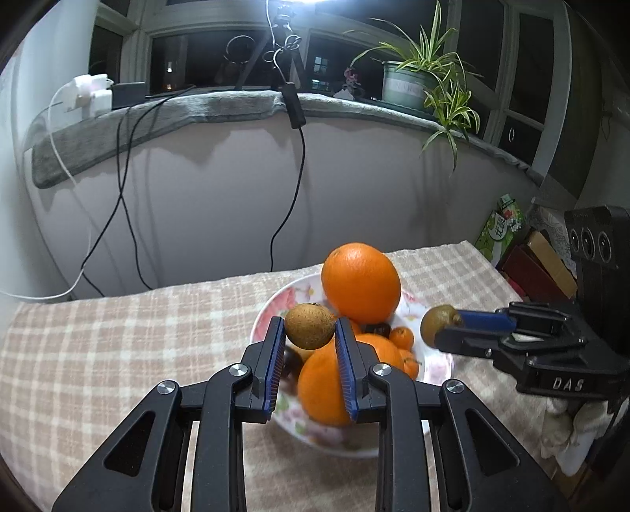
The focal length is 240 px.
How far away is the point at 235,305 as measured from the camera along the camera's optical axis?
244 millimetres

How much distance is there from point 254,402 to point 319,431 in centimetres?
10.2

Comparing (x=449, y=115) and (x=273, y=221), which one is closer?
(x=449, y=115)

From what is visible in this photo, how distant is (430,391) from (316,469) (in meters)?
0.132

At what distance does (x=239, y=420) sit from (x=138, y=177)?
0.368m

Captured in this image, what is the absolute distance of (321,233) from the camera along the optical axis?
1.571ft

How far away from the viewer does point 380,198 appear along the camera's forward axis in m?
0.470

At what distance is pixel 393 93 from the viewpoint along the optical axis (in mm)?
405

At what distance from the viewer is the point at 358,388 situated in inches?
2.87

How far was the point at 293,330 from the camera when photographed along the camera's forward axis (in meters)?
0.110

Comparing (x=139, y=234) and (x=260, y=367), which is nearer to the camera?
(x=260, y=367)

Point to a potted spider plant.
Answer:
(429, 75)

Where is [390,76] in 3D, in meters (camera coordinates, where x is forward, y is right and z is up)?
(0.387, 0.173, 0.399)

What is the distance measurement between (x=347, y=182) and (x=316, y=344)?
36.6 centimetres

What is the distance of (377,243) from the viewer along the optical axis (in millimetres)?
553

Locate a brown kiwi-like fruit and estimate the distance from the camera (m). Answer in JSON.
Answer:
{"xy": [310, 326], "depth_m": 0.108}

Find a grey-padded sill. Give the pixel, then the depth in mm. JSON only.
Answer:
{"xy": [157, 122], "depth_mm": 240}

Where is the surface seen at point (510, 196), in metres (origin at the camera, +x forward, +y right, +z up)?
(0.579, 0.664, 0.216)

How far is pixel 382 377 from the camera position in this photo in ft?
0.243

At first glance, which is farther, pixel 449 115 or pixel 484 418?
pixel 449 115
